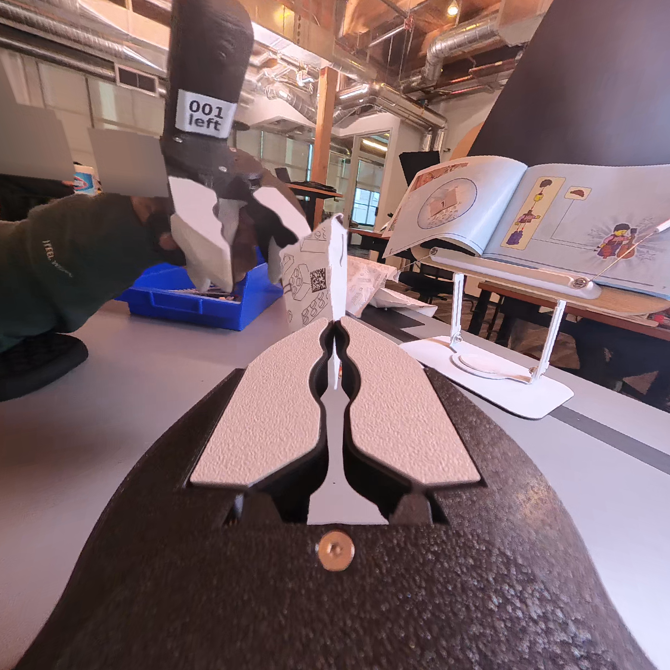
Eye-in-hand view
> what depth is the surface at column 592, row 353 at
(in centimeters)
Around 171.6 cm
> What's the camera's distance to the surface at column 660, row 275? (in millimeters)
Around 276 mm
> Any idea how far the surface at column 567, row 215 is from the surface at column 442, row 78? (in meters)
Around 5.396 m
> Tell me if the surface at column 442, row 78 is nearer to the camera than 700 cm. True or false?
True
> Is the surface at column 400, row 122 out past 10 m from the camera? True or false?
False
